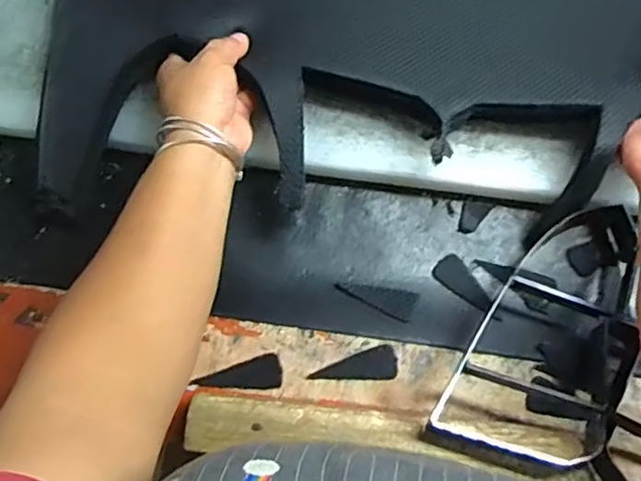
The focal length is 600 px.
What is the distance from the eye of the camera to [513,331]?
0.503 meters

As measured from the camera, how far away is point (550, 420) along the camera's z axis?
1.594ft

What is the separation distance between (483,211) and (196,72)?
0.273 m

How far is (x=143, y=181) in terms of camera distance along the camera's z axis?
42.4cm

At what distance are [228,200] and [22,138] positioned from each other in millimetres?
216

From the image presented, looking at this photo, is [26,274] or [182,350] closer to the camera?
[182,350]

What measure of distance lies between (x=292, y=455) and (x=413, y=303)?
0.777 feet

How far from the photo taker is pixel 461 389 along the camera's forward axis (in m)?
0.490

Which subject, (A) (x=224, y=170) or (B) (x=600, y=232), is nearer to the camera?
(A) (x=224, y=170)

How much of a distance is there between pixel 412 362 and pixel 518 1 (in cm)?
41.4

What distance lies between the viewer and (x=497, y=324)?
1.660 ft

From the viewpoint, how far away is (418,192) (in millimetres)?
542

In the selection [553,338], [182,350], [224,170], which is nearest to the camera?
[182,350]

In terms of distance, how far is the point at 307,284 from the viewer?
1.706 ft

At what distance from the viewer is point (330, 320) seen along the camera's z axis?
0.505 meters

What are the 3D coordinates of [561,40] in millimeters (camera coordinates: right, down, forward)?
(260, -216, 651)

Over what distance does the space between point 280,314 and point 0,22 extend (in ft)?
1.171

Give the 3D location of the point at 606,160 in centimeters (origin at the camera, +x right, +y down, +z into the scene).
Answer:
(22.0, -6.1, 46.4)

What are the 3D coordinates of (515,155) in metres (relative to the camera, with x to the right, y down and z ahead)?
(0.166, -0.072, 0.513)

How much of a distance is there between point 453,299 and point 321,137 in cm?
17.8

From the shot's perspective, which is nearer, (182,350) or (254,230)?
(182,350)

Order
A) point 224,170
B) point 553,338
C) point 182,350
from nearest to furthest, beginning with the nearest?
1. point 182,350
2. point 224,170
3. point 553,338

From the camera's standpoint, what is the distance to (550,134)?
50.6 cm
